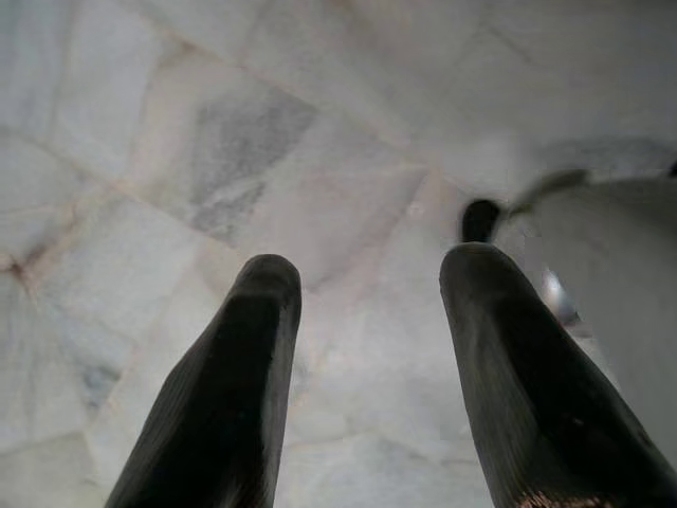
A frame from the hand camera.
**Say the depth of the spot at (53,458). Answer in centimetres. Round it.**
83 cm.

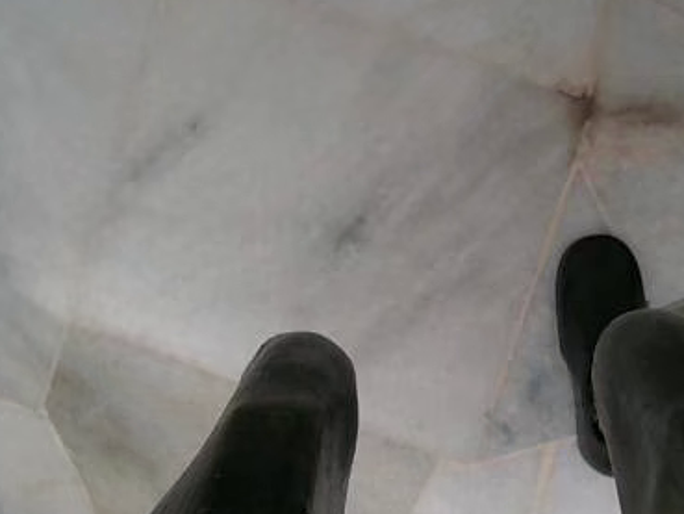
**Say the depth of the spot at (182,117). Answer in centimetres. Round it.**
68 cm.

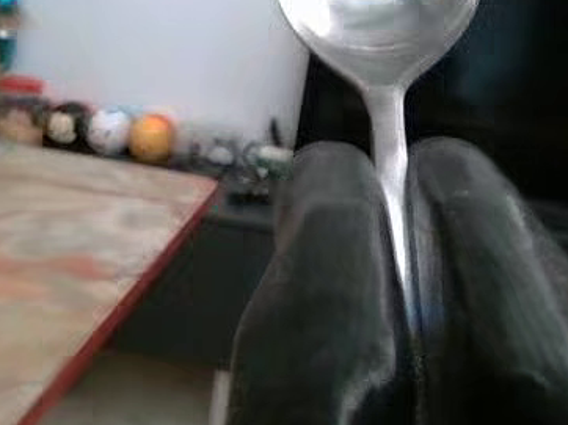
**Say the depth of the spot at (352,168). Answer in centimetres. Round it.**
9 cm.

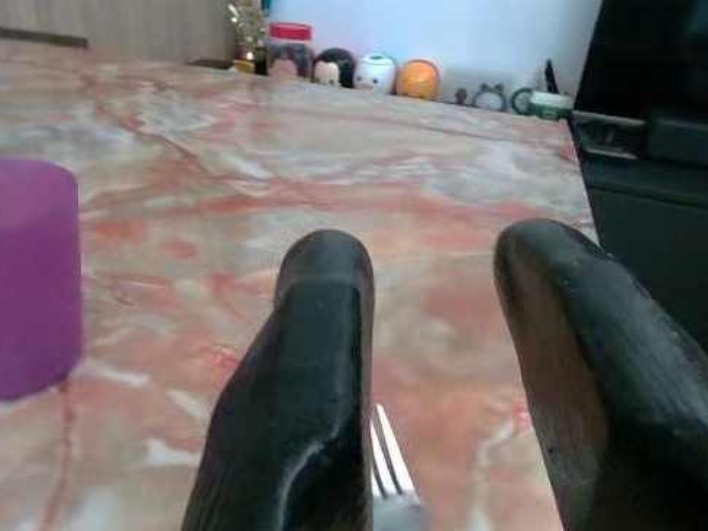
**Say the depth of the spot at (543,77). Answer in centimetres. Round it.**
137 cm.

